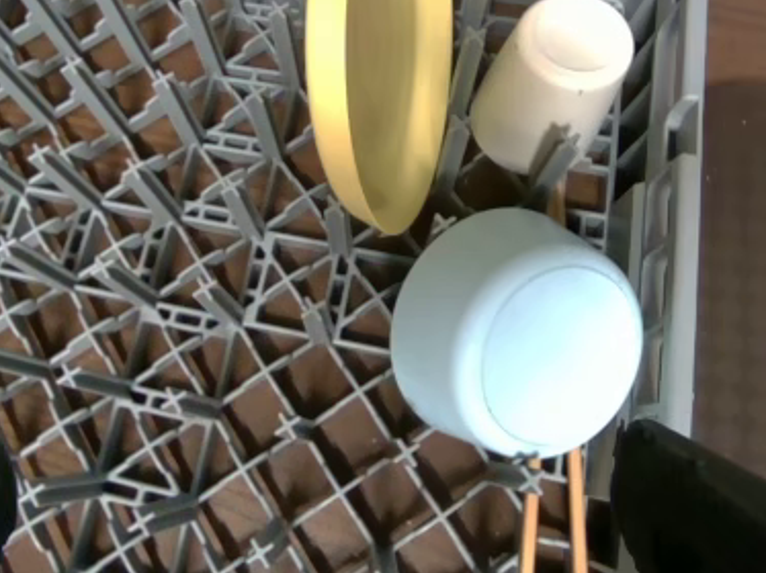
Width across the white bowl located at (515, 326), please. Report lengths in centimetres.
11
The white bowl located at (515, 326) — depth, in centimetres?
28
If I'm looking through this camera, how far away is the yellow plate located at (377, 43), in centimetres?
36
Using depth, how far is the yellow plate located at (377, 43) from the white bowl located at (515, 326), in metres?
0.17
